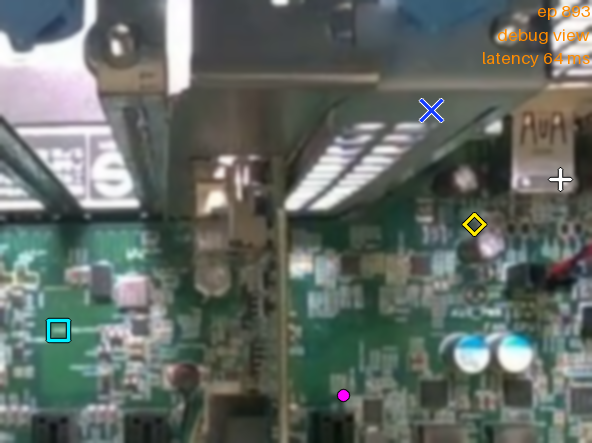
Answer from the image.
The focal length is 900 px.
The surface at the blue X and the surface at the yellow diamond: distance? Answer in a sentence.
I get 10.6 cm.
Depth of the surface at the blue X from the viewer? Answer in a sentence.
That's 11.1 cm.
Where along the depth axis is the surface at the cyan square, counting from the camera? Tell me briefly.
Estimated at 19.9 cm.
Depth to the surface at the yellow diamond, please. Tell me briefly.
Close to 21.3 cm.
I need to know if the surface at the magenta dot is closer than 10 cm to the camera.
No
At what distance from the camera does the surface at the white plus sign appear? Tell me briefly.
19.9 cm.
